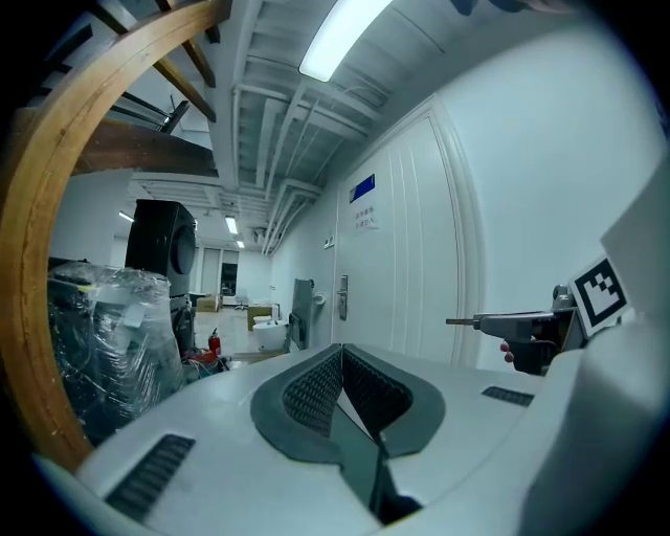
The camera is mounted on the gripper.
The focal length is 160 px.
<question>Let me know whether the handle at column 341, row 296 is farther from the camera than 280 cm.</question>
<answer>no</answer>
<question>What distance separates the surface at column 454, row 326 from the camera (centimeters)? Tell me briefly.</question>
<answer>Estimated at 49.4 cm.</answer>
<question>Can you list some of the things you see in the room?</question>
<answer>A door, black speaker, fire extinguisher, ceiling lights, plastic-wrapped items</answer>
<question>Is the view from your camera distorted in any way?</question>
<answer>Yes, by a wide fisheye lens</answer>
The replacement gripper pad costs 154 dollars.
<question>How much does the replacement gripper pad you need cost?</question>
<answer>154 dollars</answer>
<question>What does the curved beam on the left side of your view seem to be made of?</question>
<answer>Wood</answer>
<question>Assess if the surface at column 358, row 352 is at a larger distance from the camera than the surface at column 325, row 221.</question>
<answer>no</answer>
<question>Need the farther of the surface at column 428, row 335 and the surface at column 307, row 330 from the camera. Tell me briefly.</question>
<answer>My answer is the surface at column 307, row 330.</answer>
